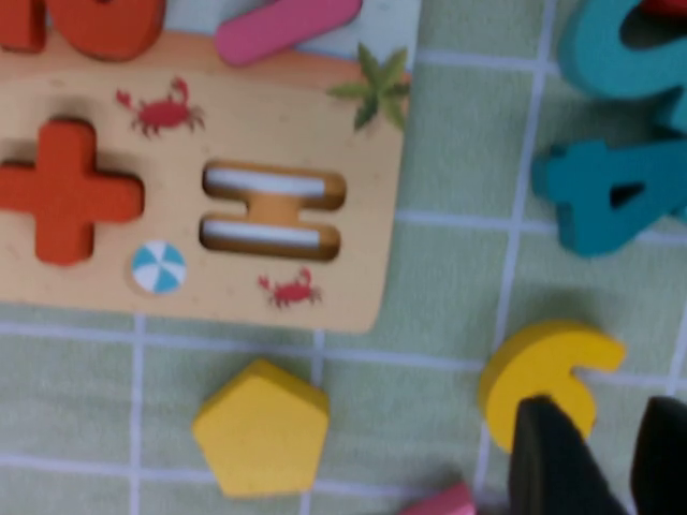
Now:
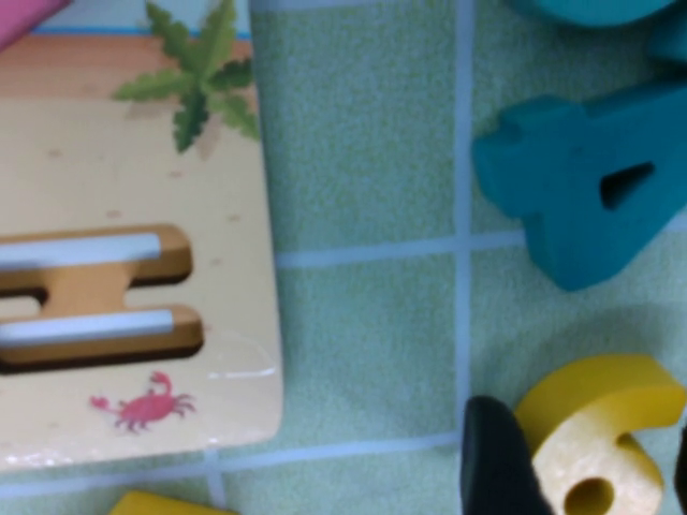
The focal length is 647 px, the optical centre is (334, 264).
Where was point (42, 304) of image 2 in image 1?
[247, 210]
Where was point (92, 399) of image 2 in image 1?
[260, 279]
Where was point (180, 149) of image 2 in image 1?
[356, 130]
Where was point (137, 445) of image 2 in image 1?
[279, 319]
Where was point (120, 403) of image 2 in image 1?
[276, 285]
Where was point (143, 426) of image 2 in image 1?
[286, 304]
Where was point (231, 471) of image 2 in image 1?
[330, 358]
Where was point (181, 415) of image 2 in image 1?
[312, 302]
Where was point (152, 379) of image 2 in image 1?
[300, 272]
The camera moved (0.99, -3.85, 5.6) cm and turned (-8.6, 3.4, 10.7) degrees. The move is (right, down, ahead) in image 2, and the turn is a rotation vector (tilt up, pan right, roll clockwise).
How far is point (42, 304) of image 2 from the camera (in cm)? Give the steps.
In image 1: (247, 210)
Lens distortion: small
With the camera's turn undone = (247, 210) rotated by (8.6, -3.4, -10.7) degrees = (187, 131)
Disparity in y = 131 − 304 = -173 px
Pixels from centre = 131 − 264 = -133 px
Depth = (focal length × move down − pixels from centre × move ahead) ÷ disparity = (647 × (-3.85) − (-133) × 5.6) ÷ (-173) = (-2490.95 − (-744.8)) ÷ (-173) = -1746.15 ÷ (-173) = 10.1 cm
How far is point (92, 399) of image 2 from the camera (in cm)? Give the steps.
In image 1: (260, 279)
Lens distortion: small
With the camera's turn undone = (260, 279) rotated by (8.6, -3.4, -10.7) degrees = (215, 199)
Disparity in y = 199 − 399 = -200 px
Pixels from centre = 199 − 264 = -65 px
Depth = (focal length × move down − pixels from centre × move ahead) ÷ disparity = (647 × (-3.85) − (-65) × 5.6) ÷ (-200) = (-2490.95 − (-364)) ÷ (-200) = -2126.95 ÷ (-200) = 10.6 cm
